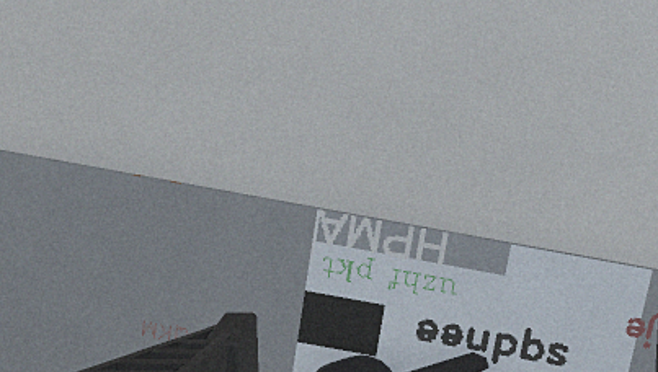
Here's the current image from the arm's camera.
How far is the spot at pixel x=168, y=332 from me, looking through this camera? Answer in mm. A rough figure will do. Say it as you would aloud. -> Two hundred eighty-seven millimetres
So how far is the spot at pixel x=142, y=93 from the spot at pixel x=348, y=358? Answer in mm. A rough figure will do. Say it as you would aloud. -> Ninety-six millimetres
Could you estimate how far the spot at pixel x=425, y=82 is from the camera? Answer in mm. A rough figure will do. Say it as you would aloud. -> Two hundred sixty-two millimetres
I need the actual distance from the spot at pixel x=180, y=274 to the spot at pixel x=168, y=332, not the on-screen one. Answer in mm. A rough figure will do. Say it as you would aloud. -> Eighteen millimetres
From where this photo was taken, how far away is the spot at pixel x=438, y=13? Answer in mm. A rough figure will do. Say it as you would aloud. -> Two hundred fifty-seven millimetres
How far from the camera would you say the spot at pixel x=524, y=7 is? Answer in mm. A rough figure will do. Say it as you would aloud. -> Two hundred fifty-three millimetres
